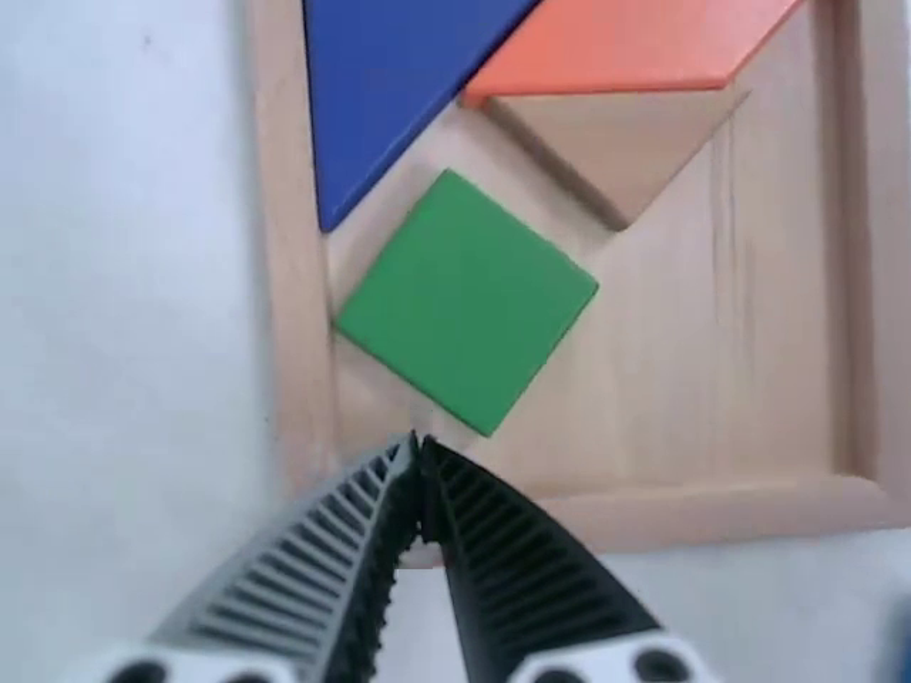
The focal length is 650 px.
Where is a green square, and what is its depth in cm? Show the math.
Position in the image: (466, 302)
Endpoints: (387, 245), (545, 360)
Span in pixels = sqrt((545 - 387)**2 + (360 - 245)**2) = 195 px
Real span ~ 3.5 cm
Depth = focal length * real span / span in pixels = 650 * 3.5 / 195 = 11.7 cm
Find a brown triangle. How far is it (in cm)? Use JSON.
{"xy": [615, 145], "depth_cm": 11.7}
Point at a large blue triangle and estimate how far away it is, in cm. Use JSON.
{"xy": [387, 60], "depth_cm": 11.4}
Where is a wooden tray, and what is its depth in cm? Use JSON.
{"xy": [722, 399], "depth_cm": 12.5}
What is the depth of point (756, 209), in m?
0.120
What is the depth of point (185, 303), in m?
0.124
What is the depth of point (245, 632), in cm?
8.4
